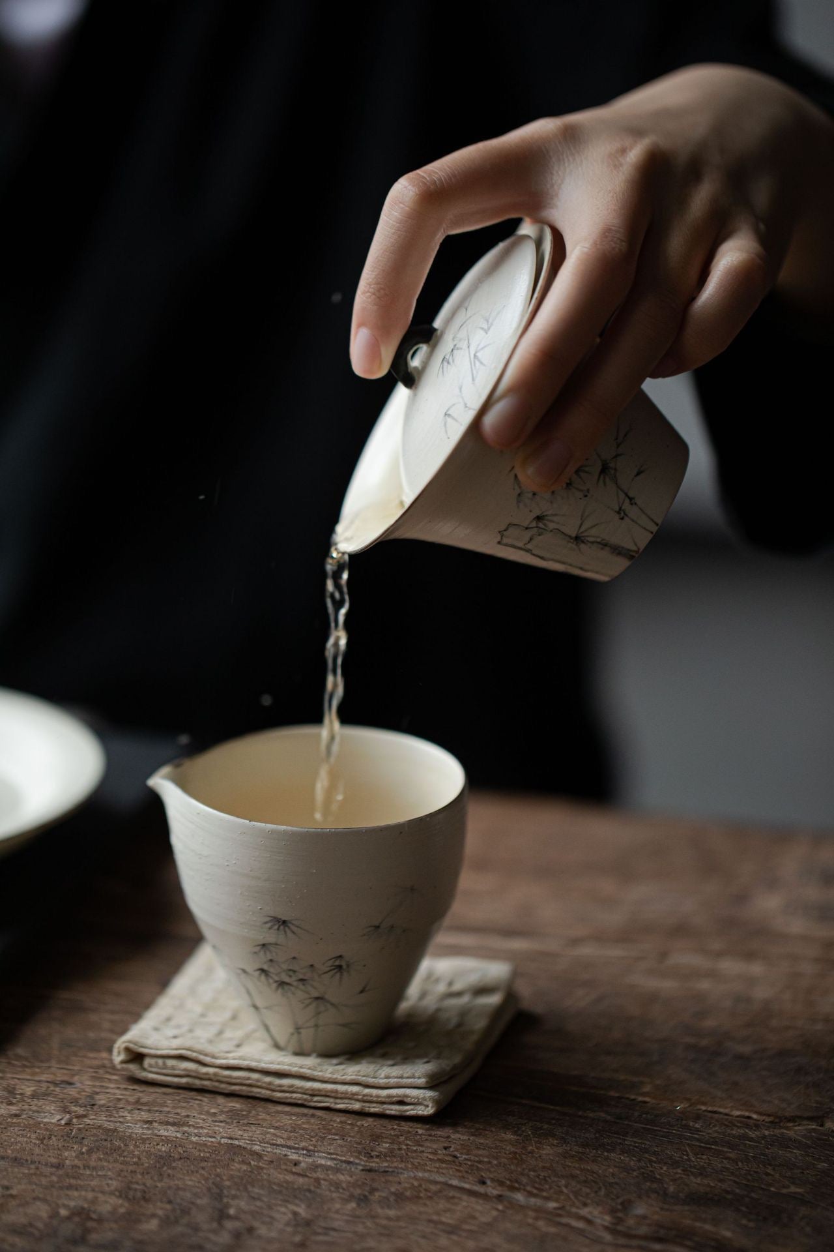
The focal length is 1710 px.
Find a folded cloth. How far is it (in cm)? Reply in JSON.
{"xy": [341, 1082], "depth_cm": 46.1}
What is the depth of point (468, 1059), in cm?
47.3
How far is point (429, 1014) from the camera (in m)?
0.496
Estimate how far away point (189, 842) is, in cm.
46.0
